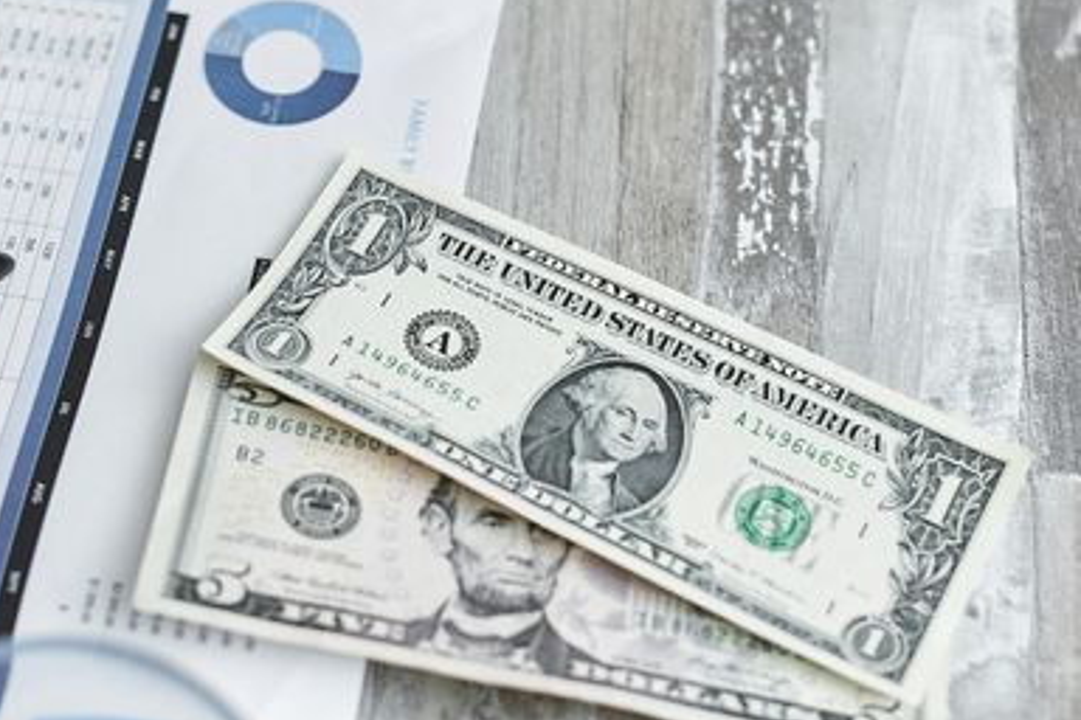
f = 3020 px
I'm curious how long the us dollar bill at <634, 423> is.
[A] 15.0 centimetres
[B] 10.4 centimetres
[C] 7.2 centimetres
A
